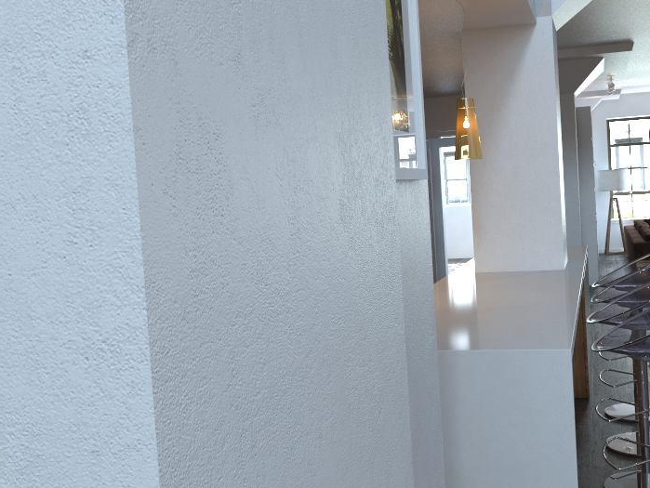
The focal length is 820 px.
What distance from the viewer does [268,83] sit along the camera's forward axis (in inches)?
25.3

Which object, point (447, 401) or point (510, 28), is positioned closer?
point (447, 401)

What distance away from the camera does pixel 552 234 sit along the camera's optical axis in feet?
17.8

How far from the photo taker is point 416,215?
159cm

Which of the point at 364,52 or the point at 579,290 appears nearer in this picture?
the point at 364,52

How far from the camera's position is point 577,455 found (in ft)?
14.1

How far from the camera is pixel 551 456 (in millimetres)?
2936

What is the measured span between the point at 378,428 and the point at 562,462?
88.5 inches

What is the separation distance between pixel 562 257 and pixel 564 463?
8.78 ft

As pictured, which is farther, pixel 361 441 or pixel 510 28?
pixel 510 28

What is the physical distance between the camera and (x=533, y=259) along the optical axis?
17.9 feet

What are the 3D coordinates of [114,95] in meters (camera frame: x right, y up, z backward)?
(-0.11, 0.08, -0.46)

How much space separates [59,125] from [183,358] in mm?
153

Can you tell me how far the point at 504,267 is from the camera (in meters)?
5.53

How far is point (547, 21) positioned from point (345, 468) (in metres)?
5.04

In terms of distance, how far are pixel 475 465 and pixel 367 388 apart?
232 cm

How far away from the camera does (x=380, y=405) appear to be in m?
0.92

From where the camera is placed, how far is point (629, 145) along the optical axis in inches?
609

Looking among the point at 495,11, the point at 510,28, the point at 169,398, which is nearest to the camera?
the point at 169,398

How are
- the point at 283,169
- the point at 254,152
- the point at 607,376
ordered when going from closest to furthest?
the point at 254,152 < the point at 283,169 < the point at 607,376

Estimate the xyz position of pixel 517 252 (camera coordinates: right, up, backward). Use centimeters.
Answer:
(130, -6, -550)

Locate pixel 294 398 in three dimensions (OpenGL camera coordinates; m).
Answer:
(-0.02, -0.12, -0.67)

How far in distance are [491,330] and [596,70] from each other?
7760 millimetres
